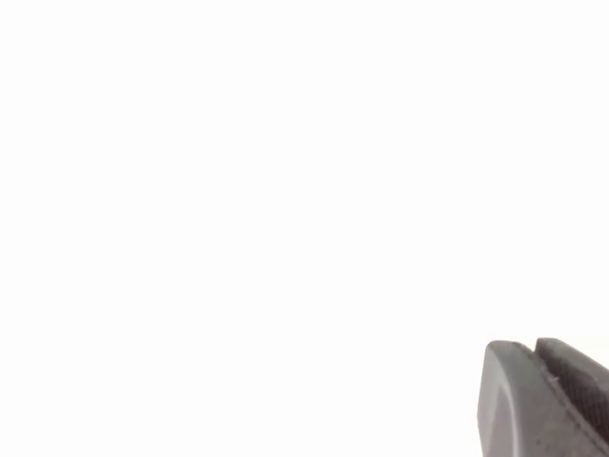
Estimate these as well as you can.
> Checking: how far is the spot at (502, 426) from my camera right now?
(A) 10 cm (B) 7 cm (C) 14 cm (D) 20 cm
A
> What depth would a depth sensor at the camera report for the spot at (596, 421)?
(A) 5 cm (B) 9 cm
B
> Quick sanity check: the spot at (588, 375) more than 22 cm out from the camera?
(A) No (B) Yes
A
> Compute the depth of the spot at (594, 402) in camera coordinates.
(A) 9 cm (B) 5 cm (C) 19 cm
A
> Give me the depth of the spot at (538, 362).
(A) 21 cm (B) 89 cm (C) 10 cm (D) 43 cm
C
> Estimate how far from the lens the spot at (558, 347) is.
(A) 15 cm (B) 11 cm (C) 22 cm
B
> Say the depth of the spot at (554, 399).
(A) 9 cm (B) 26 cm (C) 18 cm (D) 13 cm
A
